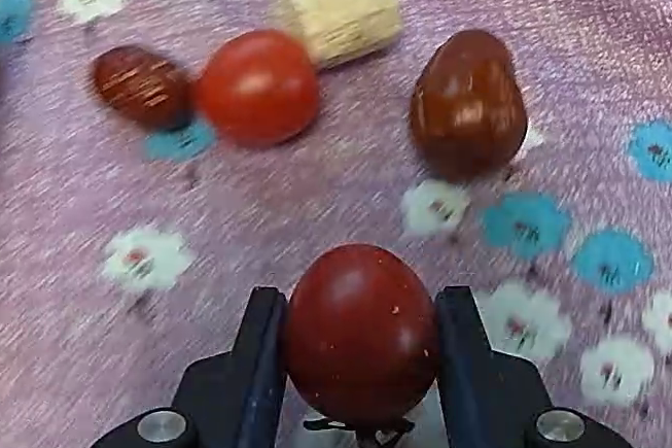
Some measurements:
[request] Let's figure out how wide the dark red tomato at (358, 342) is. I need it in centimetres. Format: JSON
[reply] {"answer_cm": 2.6}
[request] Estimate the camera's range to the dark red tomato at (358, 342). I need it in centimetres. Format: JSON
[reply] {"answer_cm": 10.2}
